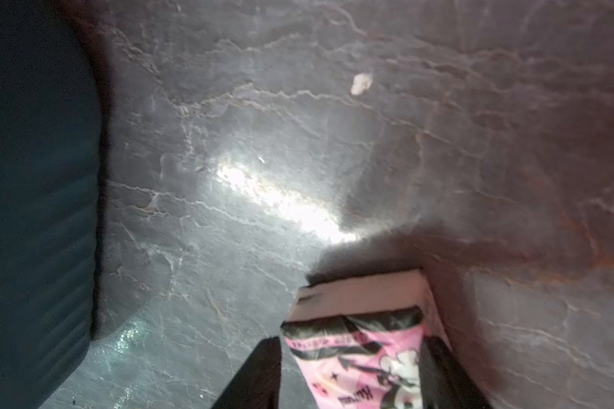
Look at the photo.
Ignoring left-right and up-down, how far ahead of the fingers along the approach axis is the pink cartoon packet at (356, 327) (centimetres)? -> 1.0
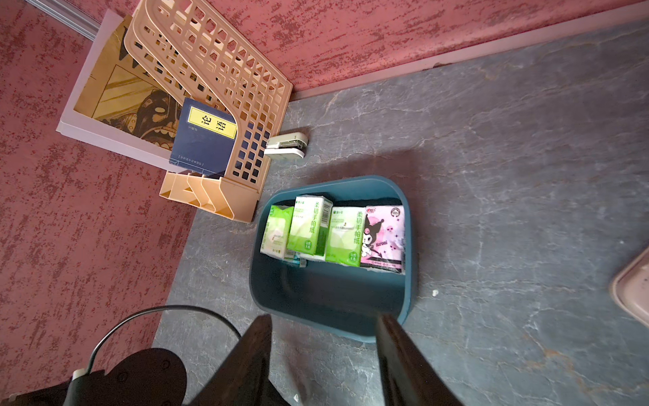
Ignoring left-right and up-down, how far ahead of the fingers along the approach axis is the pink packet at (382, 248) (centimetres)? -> 15.2
